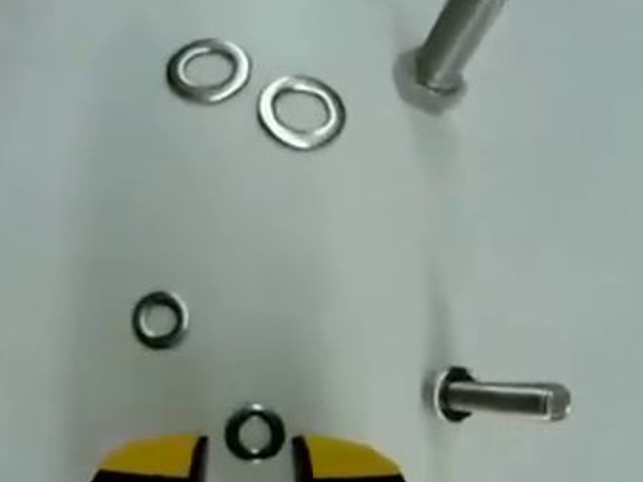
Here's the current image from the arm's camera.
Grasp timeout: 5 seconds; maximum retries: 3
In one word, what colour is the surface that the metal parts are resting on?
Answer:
White
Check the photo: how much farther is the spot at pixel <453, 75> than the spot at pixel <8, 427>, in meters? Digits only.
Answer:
0.05
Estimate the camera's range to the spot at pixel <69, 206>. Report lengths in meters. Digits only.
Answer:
0.13
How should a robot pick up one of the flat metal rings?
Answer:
Grip it gently by its outer edges and lift it straight up.
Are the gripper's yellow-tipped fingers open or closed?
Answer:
Open, slightly apart
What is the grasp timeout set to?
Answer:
5 seconds
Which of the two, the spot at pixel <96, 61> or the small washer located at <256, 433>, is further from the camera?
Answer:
spot at pixel <96, 61>
